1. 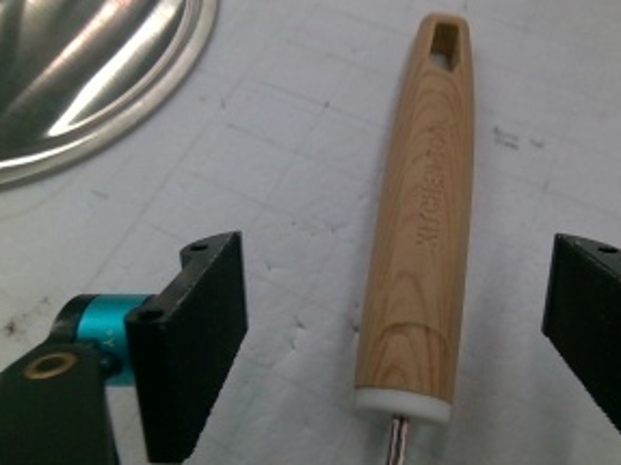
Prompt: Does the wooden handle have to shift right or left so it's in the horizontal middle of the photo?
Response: left

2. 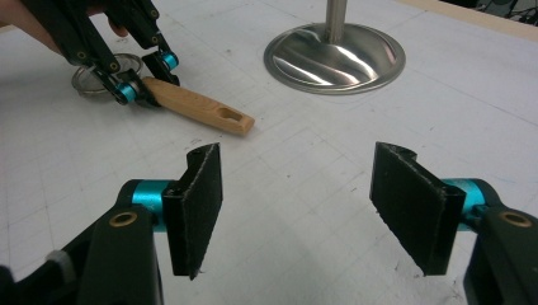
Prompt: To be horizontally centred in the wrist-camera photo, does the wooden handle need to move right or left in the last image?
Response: right

